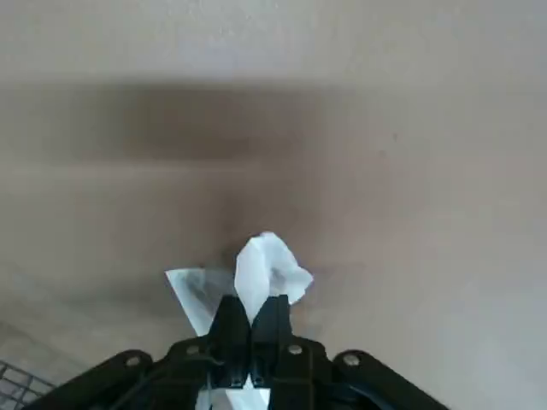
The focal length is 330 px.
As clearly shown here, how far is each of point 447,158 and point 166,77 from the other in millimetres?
135

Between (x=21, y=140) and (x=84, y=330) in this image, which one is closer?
(x=21, y=140)

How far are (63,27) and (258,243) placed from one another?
0.114 m

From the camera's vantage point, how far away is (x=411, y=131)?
0.503ft

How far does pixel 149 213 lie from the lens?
0.506 feet

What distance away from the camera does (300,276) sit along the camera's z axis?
172 millimetres

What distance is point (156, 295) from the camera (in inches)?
6.87

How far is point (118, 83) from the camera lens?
129 millimetres

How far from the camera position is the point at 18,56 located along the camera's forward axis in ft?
0.399

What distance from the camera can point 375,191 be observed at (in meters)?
0.165

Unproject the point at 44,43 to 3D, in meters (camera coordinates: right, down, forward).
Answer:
(-0.085, -0.061, 0.121)

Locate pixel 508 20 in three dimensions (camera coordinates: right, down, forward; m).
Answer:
(0.097, -0.079, 0.138)

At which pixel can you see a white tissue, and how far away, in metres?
[267, 267], 0.162 metres

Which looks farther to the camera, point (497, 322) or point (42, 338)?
point (497, 322)

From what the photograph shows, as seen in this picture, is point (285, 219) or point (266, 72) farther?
point (285, 219)

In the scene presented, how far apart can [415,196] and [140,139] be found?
0.134 metres

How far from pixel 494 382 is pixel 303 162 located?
0.234m

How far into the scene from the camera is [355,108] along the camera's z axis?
0.478 feet
